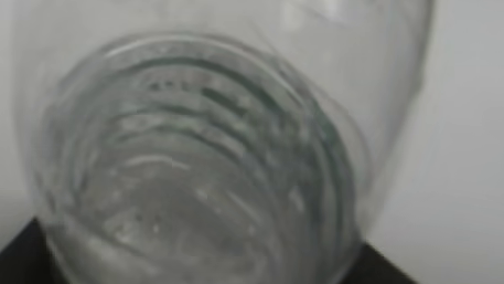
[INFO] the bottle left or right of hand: right
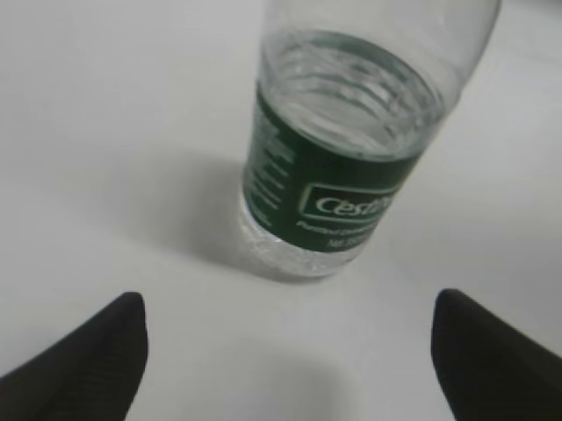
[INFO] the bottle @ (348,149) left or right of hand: right
